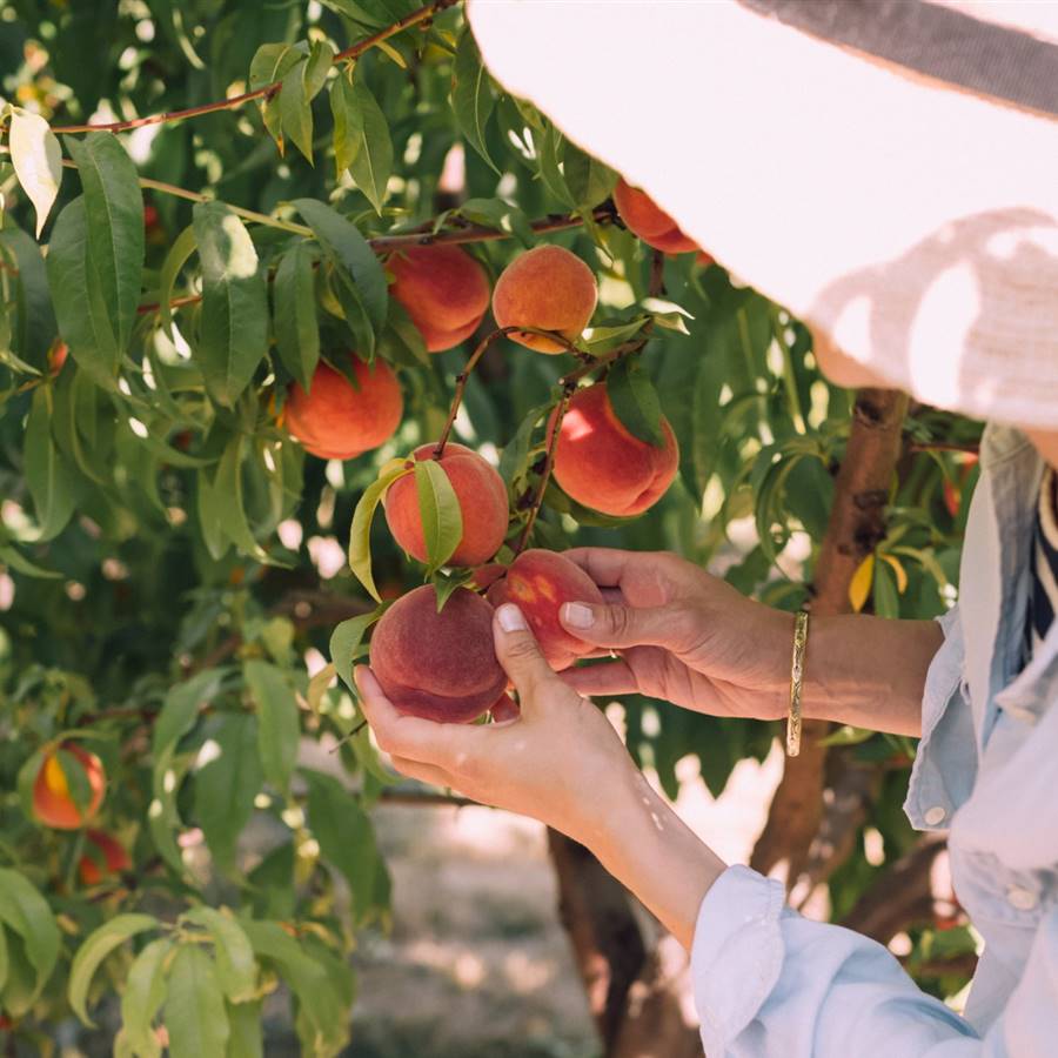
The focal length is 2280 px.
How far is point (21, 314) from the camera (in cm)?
121.3
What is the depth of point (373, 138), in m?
1.18
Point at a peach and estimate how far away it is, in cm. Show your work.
Location: (439, 656)
Edges: (397, 600), (480, 715)
Apparent size = √((480 − 397)² + (715 − 600)²) = 142 px
Actual size ≈ 6.7 cm
Depth = focal length × actual size / apparent size = 2280 × 6.7 / 142 = 107.6 cm
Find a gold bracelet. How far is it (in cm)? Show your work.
Location: (796, 683)
Edges: (791, 756), (802, 610)
Apparent size = √((802 − 791)² + (756 − 610)²) = 146 px
Actual size ≈ 7.6 cm
Depth = focal length × actual size / apparent size = 2280 × 7.6 / 146 = 118.7 cm
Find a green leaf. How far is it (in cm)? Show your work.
Location: (113, 226)
Edges: (99, 132), (127, 346)
Apparent size = √((127 − 99)² + (346 − 132)²) = 216 px
Actual size ≈ 10.6 cm
Depth = focal length × actual size / apparent size = 2280 × 10.6 / 216 = 111.9 cm
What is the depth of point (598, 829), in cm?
101.6
